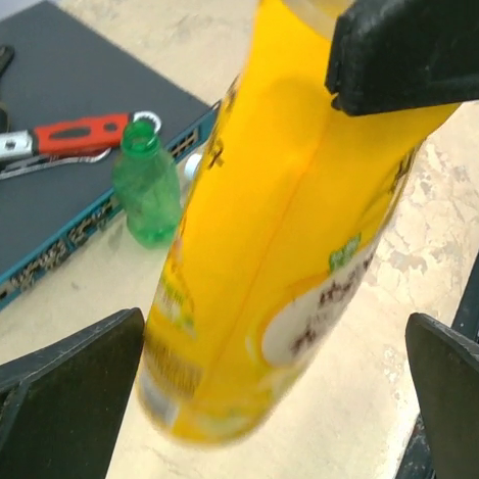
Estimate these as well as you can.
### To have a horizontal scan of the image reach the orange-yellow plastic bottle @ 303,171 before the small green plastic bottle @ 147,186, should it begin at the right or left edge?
Right.

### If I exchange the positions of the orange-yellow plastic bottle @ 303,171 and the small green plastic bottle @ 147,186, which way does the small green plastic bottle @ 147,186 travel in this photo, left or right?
Right.

